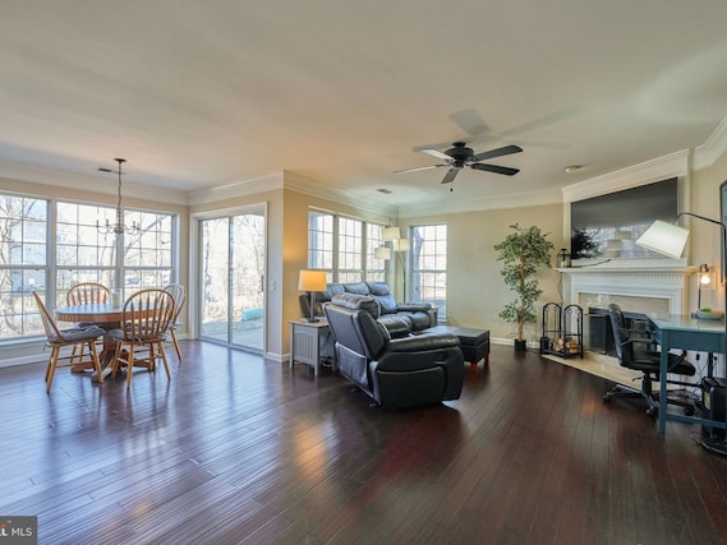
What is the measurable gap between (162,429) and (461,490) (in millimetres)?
2296

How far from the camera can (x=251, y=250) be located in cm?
578

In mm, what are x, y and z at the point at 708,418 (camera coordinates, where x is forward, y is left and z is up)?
(2931, -2712, -1146)

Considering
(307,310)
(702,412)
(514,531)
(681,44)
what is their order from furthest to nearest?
(307,310) > (702,412) > (681,44) > (514,531)

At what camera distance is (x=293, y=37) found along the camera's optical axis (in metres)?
2.08

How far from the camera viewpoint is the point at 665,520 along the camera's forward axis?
6.34 ft

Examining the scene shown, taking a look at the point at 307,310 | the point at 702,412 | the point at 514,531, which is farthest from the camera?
the point at 307,310

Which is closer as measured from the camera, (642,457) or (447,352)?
(642,457)

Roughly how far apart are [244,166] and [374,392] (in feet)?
10.8

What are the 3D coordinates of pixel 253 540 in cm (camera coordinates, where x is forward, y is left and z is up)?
(173, 52, -127)

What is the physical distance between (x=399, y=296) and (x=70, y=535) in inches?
253

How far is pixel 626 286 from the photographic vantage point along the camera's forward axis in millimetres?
4859

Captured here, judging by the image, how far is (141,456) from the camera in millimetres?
2471

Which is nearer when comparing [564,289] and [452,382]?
[452,382]

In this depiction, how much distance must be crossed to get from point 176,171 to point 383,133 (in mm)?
3081

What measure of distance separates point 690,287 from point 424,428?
356 centimetres

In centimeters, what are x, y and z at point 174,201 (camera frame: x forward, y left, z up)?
(623, 325, 123)

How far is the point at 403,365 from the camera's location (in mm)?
3243

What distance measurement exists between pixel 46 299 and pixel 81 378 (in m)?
1.57

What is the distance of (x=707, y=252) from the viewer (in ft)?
12.8

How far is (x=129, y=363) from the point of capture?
4.02 m

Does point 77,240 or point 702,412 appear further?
point 77,240

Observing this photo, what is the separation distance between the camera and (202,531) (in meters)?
1.78
